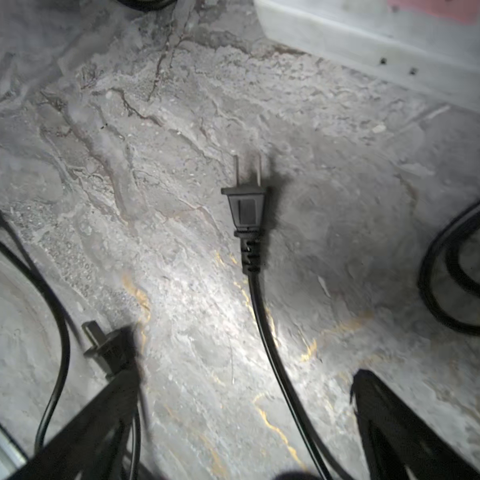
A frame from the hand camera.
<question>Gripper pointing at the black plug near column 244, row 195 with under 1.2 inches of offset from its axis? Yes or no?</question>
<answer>no</answer>
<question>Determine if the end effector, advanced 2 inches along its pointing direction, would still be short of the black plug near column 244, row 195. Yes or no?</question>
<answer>yes</answer>
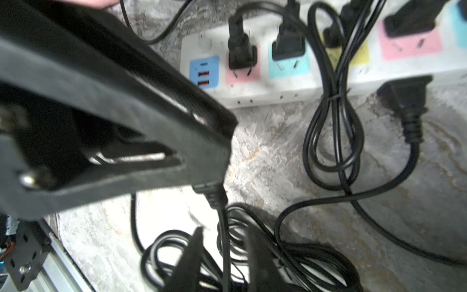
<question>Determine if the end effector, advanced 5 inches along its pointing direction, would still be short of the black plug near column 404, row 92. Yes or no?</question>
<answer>no</answer>
